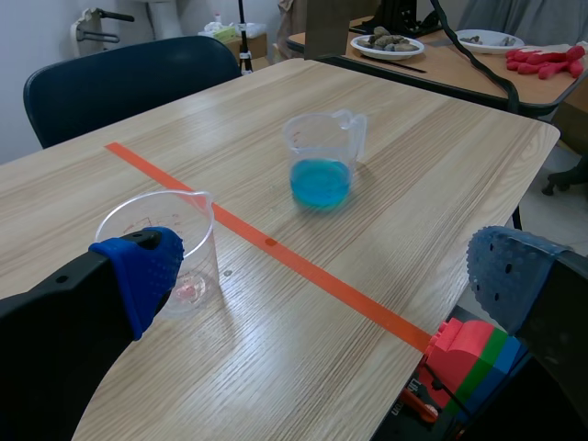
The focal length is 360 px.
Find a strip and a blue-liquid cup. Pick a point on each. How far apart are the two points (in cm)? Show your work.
Strip: pixel (313, 273), depth ≈ 36.3 cm
Blue-liquid cup: pixel (322, 158), depth ≈ 39.8 cm
Gap in the image plane ≈ 12.2 cm
Depth gap = 39.8 - 36.3 = 3.5 cm
Distance = sqrt(gap in the image plane^2 + depth gap^2) = sqrt(12.2^2 + 3.5^2) = 12.7 cm
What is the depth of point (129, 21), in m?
2.25
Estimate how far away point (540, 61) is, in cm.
79.4
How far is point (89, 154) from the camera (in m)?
0.54
